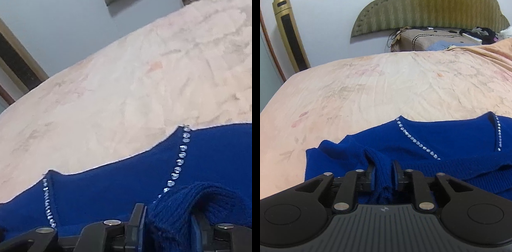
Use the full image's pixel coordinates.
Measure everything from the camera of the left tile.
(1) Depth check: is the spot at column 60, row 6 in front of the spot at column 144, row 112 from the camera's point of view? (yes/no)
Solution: no
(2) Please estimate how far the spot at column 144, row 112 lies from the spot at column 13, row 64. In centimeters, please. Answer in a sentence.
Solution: They're about 105.9 cm apart.
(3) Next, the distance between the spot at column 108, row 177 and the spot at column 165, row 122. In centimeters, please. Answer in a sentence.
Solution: It comes to 8.0 cm.
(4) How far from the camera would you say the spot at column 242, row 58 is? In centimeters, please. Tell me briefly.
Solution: 31.1 cm, roughly.
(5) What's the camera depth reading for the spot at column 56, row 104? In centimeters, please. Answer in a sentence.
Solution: The depth is 56.7 cm.
